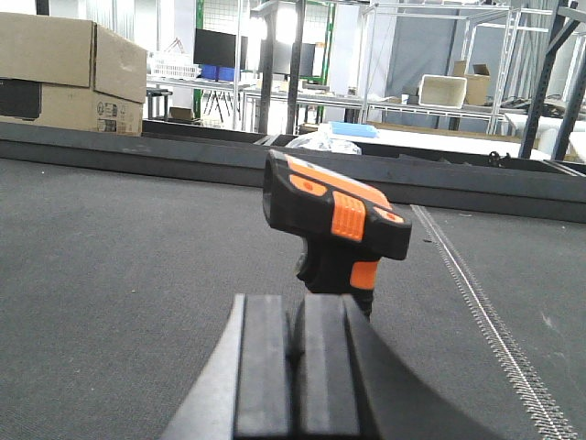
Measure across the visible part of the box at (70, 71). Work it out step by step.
Physical span: about 21.4 cm
Endpoints: (64, 128), (76, 19)
Span in pixels = sqrt((76 - 64)^2 + (128 - 19)^2) = 110 px
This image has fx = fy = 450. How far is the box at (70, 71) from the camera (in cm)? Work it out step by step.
Distance from the camera = focal length * physical span / span in pixels = 450 * 21.4 / 110 = 87.5 cm
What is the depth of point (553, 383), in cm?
39.1
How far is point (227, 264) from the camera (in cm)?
56.3
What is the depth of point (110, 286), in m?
0.485
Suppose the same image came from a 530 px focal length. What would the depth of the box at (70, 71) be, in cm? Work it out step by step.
Distance from the camera = focal length * physical span / span in pixels = 530 * 21.4 / 110 = 103.1 cm
